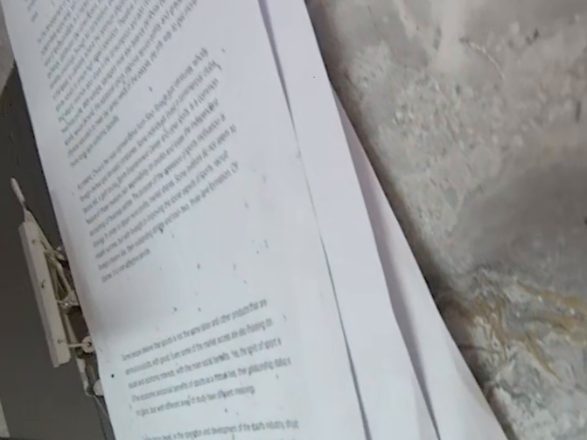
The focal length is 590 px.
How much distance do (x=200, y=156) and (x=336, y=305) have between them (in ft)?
0.277

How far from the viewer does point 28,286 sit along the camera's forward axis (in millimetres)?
440

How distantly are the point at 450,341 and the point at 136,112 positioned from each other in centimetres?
17.6

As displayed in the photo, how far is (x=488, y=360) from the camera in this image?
0.449 feet

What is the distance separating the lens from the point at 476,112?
130mm

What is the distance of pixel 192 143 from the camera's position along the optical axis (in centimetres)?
23.4

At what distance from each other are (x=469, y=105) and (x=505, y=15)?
0.020m

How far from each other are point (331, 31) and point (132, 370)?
208 millimetres

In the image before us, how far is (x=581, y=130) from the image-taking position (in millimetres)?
109

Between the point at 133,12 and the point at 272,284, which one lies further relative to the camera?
the point at 133,12

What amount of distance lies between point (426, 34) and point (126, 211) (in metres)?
0.189

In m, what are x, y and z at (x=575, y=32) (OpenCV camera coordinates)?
(0.055, -0.035, 0.107)

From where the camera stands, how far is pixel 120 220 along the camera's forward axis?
30.1 cm

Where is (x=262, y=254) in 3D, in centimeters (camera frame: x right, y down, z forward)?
(-0.8, 1.1, 20.5)

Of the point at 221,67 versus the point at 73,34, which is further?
the point at 73,34

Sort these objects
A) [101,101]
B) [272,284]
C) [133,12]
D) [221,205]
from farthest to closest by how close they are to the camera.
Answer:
[101,101] > [133,12] > [221,205] > [272,284]

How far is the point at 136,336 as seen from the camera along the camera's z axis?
12.01 inches

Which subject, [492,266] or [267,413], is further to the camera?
[267,413]

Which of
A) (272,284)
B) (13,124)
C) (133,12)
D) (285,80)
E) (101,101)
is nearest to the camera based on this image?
(285,80)

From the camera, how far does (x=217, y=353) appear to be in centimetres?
24.3

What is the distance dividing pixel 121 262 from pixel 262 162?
0.448ft

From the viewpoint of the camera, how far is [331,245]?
0.570ft

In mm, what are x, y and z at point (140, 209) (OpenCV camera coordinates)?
(-63, -4, 282)
